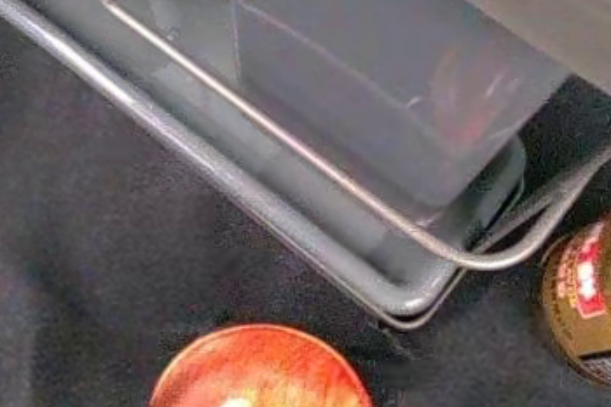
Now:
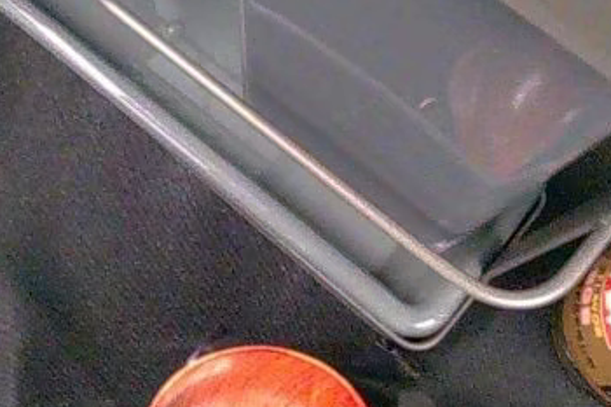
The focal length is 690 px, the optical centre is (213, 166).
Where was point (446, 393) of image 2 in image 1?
[435, 371]
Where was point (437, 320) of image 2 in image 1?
[425, 298]
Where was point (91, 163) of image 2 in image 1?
[98, 163]
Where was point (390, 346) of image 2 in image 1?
[381, 326]
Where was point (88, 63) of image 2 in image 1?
[93, 69]
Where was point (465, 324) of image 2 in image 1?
[451, 302]
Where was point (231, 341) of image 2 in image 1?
[232, 323]
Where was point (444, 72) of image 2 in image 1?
[408, 52]
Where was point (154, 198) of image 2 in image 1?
[158, 194]
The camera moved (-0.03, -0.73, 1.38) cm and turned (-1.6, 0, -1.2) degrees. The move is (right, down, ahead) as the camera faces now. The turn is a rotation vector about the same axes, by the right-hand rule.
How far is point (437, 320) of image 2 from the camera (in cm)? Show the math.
In image 1: (425, 298)
Lens distortion: small
Corrected for the turn = (425, 298) rotated by (1.6, 0, 1.2) degrees = (421, 283)
Parallax in y = 283 − 320 = -37 px
Pixels from centre = 283 − 166 = 117 px
Depth = (focal length × move down − pixels from centre × move ahead) ÷ parallax = (690 × (-0.73) − 117 × 1.38) ÷ (-37) = (-503.7 − 161.46) ÷ (-37) = -665.16 ÷ (-37) = 18.0 cm
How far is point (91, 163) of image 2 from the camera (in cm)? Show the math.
In image 1: (98, 163)
Lens distortion: small
Corrected for the turn = (98, 163) rotated by (1.6, 0, 1.2) degrees = (98, 141)
Parallax in y = 141 − 163 = -22 px
Pixels from centre = 141 − 166 = -25 px
Depth = (focal length × move down − pixels from centre × move ahead) ÷ parallax = (690 × (-0.73) − (-25) × 1.38) ÷ (-22) = (-503.7 − (-34.5)) ÷ (-22) = -469.2 ÷ (-22) = 21.3 cm
